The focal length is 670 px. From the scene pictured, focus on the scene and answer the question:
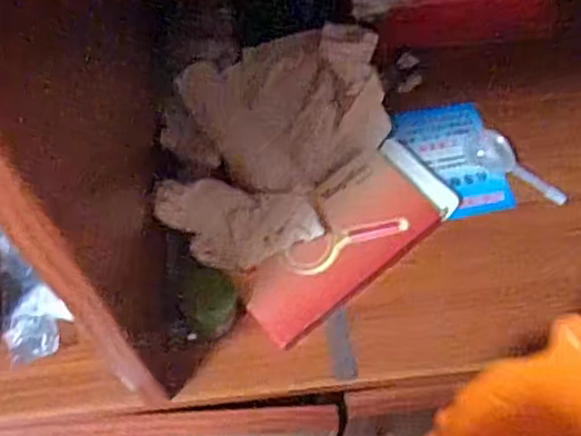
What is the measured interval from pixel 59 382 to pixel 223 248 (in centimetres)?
15.4

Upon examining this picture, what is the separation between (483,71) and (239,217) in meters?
0.307

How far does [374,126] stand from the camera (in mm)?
567

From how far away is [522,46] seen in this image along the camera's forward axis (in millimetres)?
651

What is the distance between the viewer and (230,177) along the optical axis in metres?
0.550

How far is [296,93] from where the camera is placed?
0.566m

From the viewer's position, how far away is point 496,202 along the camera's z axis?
0.562 metres

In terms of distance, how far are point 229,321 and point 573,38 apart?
0.430 m

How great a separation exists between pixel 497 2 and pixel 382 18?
0.108 m

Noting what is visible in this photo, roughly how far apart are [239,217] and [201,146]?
0.080 m

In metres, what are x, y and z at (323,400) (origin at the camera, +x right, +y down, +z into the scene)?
(0.025, 0.138, 0.511)

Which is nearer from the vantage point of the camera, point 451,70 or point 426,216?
point 426,216

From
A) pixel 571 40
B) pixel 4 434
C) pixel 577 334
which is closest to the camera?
pixel 577 334

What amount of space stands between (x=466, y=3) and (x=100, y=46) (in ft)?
1.106

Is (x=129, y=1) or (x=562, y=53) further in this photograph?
(x=562, y=53)

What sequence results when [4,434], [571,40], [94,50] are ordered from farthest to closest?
[571,40]
[94,50]
[4,434]

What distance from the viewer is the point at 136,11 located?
54.3 centimetres

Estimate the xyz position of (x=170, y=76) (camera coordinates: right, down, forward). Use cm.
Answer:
(-10.1, -11.9, 56.3)

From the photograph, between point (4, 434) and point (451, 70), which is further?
point (451, 70)

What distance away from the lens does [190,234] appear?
50.1 cm

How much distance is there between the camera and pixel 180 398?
1.592ft

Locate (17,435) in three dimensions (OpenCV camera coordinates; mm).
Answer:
(-199, 158, 483)

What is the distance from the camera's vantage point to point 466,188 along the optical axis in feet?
1.870
